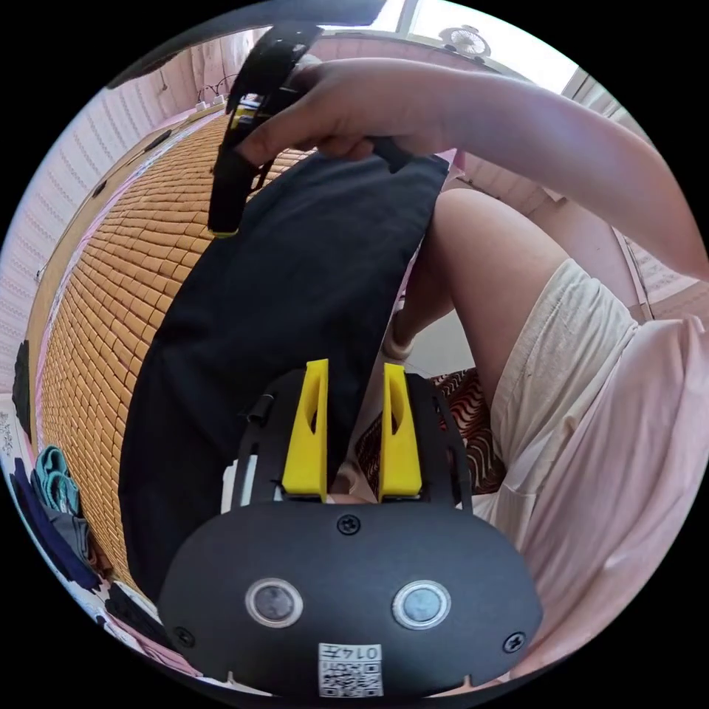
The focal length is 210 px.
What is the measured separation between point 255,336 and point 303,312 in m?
0.064

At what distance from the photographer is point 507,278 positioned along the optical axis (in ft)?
0.710

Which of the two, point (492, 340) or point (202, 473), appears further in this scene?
point (492, 340)

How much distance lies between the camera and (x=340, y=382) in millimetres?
244

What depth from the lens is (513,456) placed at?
0.674ft

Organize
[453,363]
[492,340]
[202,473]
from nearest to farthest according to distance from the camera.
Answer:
[202,473] → [492,340] → [453,363]

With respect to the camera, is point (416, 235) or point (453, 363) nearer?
point (416, 235)

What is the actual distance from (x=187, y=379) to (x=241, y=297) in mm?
122

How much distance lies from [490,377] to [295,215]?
0.375 m

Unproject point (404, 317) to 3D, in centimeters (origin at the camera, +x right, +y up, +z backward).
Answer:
(15.7, 15.0, -68.2)

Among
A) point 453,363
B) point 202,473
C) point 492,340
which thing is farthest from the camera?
point 453,363

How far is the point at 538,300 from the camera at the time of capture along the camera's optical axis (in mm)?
178

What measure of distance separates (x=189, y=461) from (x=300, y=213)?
37.2cm

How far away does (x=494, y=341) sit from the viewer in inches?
9.69

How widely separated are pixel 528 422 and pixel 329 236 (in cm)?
35.4

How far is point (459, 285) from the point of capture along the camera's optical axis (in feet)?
0.978

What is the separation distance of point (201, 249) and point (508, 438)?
0.553m

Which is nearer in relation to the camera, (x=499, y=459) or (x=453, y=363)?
(x=499, y=459)

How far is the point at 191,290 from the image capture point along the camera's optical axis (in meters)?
0.219

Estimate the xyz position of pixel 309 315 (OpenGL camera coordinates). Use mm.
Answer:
(-58, 55, -237)

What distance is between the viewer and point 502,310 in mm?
227

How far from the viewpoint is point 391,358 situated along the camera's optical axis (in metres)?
0.851

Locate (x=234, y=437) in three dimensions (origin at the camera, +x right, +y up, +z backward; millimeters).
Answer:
(-137, -83, -197)
